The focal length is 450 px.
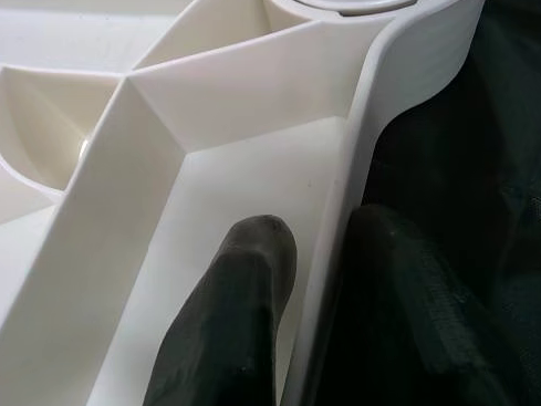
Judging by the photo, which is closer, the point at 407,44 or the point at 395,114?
the point at 407,44

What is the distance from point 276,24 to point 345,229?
0.062 metres

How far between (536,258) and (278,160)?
70 mm

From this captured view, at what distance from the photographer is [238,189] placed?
0.430 feet

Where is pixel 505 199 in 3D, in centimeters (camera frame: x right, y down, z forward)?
(5.5, -0.1, 10.3)

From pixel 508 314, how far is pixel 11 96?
146 millimetres

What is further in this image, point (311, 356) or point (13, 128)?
point (13, 128)

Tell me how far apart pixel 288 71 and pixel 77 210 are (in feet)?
0.203

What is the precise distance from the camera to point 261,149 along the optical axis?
0.442ft

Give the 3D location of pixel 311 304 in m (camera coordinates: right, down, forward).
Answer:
(0.007, 0.018, 0.076)

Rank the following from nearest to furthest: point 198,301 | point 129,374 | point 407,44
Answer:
1. point 198,301
2. point 407,44
3. point 129,374

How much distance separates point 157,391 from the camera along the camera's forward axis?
6.0 cm

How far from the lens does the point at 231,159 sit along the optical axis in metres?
0.137

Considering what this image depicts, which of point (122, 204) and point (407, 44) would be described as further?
point (122, 204)

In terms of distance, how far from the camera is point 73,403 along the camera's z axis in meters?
0.112

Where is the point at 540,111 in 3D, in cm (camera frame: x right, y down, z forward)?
(6.9, -2.3, 11.1)

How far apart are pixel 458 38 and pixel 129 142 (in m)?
0.088

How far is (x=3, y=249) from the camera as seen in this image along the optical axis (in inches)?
5.91

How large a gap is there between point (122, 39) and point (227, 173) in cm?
8.3

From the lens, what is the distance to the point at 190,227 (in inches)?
5.16

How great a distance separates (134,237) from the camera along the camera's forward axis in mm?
128

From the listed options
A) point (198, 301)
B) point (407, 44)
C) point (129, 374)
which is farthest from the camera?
point (129, 374)

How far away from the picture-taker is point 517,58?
119 millimetres
